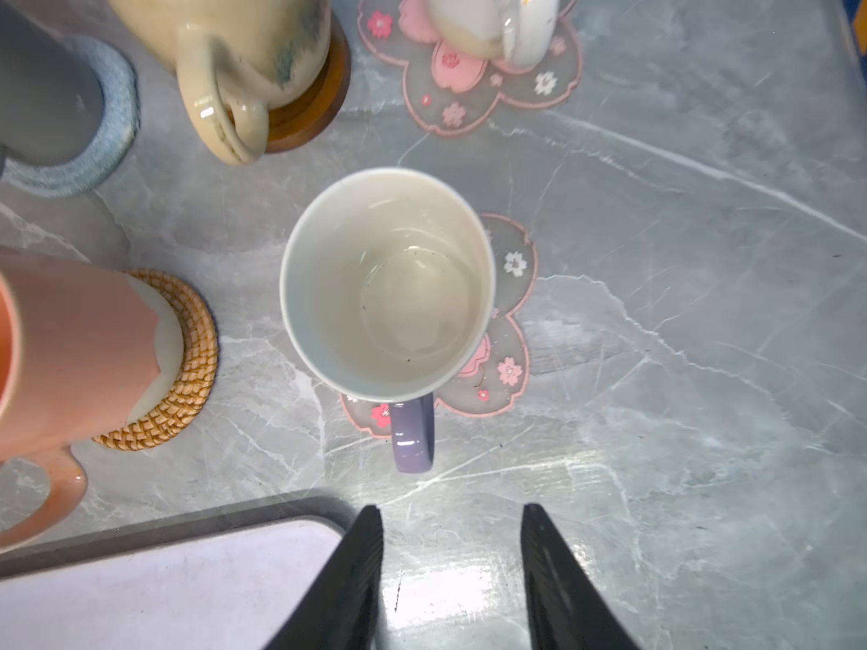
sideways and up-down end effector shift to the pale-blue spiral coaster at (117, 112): Left: 22.9 cm, up: 9.4 cm.
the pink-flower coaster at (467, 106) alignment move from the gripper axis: Right: 0.8 cm, up: 9.6 cm.
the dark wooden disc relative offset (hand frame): Left: 8.0 cm, up: 10.8 cm, forward: 21.1 cm.
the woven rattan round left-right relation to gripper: Left.
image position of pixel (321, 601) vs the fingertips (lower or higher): Lower.
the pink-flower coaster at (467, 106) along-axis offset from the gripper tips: 21.2 cm.
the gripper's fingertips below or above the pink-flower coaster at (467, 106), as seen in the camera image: Below.
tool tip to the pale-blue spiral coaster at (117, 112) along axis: 21.3 cm.
